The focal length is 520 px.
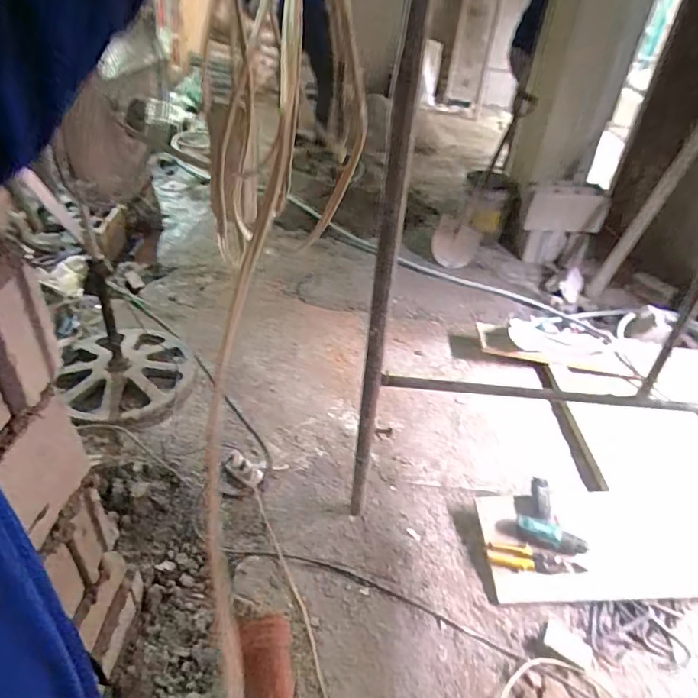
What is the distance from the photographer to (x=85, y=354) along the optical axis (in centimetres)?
187.8

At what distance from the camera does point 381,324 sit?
1051 mm

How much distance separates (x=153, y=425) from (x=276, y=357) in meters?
0.56

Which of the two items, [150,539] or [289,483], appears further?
[289,483]

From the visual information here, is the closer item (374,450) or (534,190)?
(374,450)

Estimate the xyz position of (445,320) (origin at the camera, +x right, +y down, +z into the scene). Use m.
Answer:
(0.446, -0.132, 2.385)

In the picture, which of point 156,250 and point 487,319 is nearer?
point 487,319

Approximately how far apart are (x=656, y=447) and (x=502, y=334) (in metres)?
0.68

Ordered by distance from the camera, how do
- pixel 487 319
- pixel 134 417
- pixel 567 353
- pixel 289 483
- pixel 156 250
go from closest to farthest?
1. pixel 289 483
2. pixel 134 417
3. pixel 567 353
4. pixel 487 319
5. pixel 156 250

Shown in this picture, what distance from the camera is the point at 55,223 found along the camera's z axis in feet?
8.08

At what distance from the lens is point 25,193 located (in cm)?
241.2

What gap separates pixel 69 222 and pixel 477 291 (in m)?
2.03

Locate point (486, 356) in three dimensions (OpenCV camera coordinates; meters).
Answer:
(0.556, 0.029, 2.095)

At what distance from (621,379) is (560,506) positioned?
785 mm

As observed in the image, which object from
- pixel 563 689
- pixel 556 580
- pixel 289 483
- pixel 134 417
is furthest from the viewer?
pixel 134 417

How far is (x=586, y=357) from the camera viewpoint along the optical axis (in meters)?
2.10

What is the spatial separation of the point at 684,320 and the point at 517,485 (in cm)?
70.8

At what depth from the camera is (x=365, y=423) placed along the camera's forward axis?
4.174 ft

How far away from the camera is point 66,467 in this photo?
2.861ft

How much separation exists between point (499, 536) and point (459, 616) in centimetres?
23.2

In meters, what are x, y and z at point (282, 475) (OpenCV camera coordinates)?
(-0.198, 0.378, 1.546)

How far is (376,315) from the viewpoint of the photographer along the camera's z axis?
40.95 inches

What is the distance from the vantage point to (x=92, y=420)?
159.9cm
